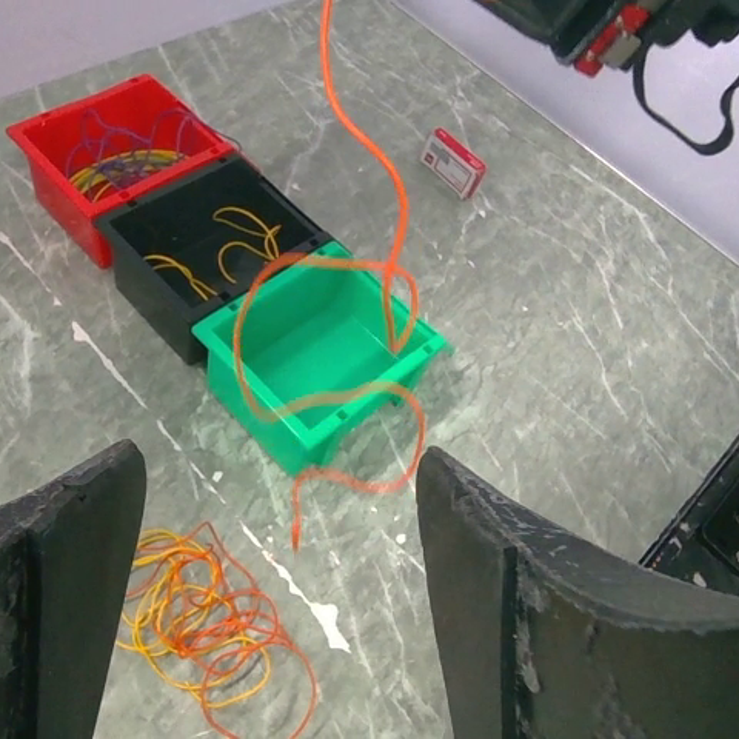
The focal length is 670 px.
Query: how far is the adjoining green bin @ (314, 322) away from the gripper tips
Result: ~43 cm.
